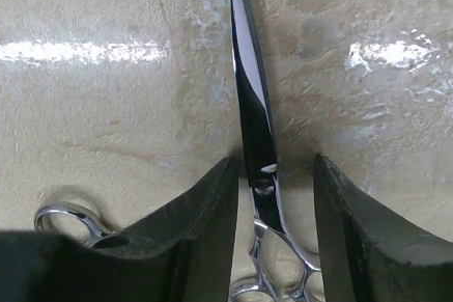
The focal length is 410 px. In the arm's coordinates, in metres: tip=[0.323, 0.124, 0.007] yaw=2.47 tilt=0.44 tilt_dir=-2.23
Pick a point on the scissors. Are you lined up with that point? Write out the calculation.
Scissors: at (260, 156)
Going straight down, the gripper lands at: (274, 165)
Offset right in the picture: about -0.005 m
Offset up in the picture: about 0.006 m
Picture right, in the arm's axes = (cos(yaw), sin(yaw)) = (cos(2.47), sin(2.47)) = (-0.783, 0.622)
Picture up, in the arm's axes = (-sin(yaw), cos(yaw)) = (-0.622, -0.783)
Move = offset right * picture right + offset up * picture up = -0.005 * (-0.783, 0.622) + 0.006 * (-0.622, -0.783) = (0.000, -0.008) m
Target = tip + move = (0.323, 0.124) + (0.000, -0.008) = (0.323, 0.116) m
Distance to move = sqrt(0.000^2 + (-0.008)^2) = 0.008 m
Lined up (within 0.02 m)? 0.008 < 0.02, so yes
